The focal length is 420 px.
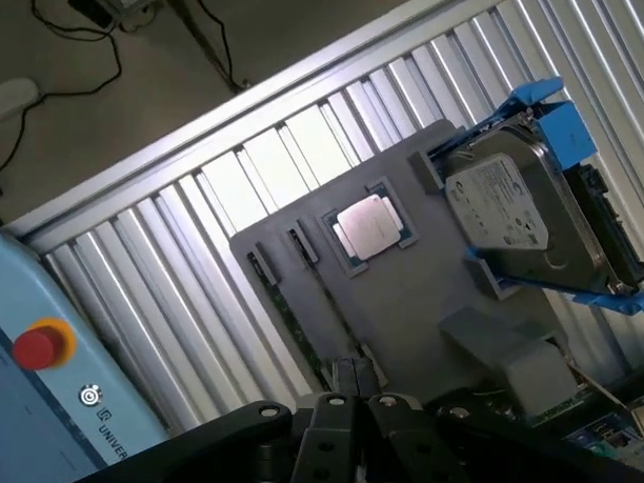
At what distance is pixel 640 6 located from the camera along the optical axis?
345mm

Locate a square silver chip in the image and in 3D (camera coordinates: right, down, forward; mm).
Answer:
(369, 224), at (37, -13, 323)

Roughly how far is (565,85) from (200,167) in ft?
1.032

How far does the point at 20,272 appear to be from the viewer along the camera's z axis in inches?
11.88

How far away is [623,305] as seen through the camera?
0.633 ft

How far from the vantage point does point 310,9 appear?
3.823 ft

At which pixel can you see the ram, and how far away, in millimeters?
(288, 320), 331 millimeters

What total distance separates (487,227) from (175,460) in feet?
0.834

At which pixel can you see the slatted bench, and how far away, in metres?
(195, 212), 0.347 metres

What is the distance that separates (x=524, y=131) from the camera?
19.6cm

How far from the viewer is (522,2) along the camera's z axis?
0.343 meters

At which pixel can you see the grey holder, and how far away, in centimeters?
(427,301), 33.8 centimeters

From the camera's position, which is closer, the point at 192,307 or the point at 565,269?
the point at 565,269

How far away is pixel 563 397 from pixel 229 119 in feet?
0.982

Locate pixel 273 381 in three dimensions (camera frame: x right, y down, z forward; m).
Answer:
(-0.041, 0.118, 0.349)

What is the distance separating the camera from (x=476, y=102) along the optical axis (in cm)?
34.4

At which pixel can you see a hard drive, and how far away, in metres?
(517, 212), 0.237 metres

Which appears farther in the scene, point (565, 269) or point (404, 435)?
point (565, 269)

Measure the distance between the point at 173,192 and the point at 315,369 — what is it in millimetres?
187

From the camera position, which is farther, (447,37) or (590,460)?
(447,37)

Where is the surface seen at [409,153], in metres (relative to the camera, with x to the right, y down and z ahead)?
(0.071, -0.072, 0.337)

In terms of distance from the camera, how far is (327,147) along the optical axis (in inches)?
13.53
